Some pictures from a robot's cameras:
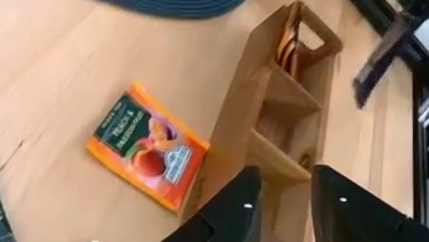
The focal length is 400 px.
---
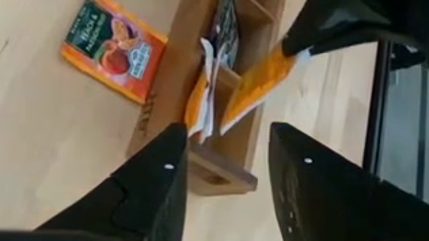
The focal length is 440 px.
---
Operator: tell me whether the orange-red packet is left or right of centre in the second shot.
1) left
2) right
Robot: 1
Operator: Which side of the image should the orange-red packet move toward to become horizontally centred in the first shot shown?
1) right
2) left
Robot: 1
